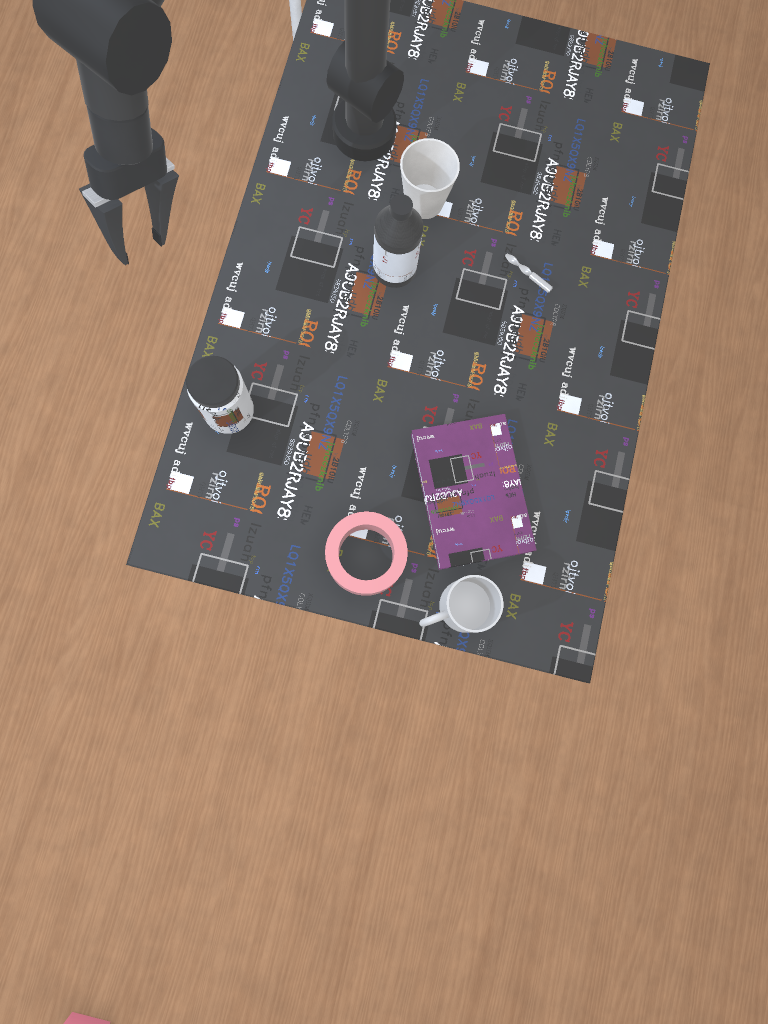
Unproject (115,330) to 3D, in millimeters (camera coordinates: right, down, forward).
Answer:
(-721, -488, 1896)

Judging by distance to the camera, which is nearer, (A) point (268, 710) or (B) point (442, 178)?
(B) point (442, 178)

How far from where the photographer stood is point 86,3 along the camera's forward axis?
0.57 meters

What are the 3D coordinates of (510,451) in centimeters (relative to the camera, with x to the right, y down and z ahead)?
(18.2, -8.7, 101.7)

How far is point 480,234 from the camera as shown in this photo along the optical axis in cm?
109.5

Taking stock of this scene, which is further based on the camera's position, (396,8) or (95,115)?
(396,8)

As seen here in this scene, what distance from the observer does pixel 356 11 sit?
2.844 feet

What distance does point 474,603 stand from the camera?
0.99m

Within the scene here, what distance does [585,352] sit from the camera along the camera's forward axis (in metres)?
1.07

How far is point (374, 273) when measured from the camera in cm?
107.2

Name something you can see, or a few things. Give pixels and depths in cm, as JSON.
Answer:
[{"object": "jar", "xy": [219, 394], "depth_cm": 90.2}, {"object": "cup", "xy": [428, 173], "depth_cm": 108.1}]

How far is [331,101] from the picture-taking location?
112.4 centimetres

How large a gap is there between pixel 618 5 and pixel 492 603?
2105 mm

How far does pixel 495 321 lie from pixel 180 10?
5.676 ft

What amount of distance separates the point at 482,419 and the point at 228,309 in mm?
413

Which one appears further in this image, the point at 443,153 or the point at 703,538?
the point at 703,538

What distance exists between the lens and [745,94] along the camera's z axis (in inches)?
82.87

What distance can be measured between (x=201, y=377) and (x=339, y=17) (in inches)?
27.52
